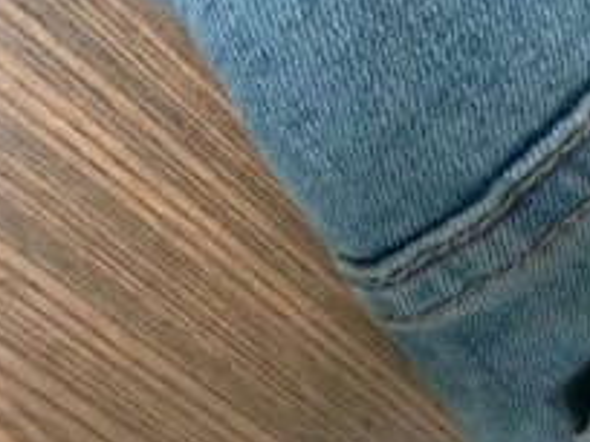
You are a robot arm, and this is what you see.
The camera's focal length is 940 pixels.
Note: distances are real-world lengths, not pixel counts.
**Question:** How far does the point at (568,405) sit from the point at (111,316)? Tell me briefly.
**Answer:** About 6.9 centimeters apart.

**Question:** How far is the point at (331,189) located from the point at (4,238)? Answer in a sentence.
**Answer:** My estimate is 6.1 centimeters.

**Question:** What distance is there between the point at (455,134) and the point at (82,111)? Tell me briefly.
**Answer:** Around 5.9 centimeters.

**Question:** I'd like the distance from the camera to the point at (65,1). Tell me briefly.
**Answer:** Estimated at 13.2 centimeters.

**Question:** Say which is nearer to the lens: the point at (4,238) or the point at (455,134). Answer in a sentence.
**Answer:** Pretty sure it's the point at (455,134).

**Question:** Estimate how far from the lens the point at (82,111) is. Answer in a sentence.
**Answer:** I'd say 13.7 centimeters.

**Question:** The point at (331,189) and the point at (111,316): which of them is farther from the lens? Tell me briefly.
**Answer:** Probably the point at (111,316).

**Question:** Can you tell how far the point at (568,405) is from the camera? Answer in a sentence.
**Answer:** That's 11.6 centimeters.

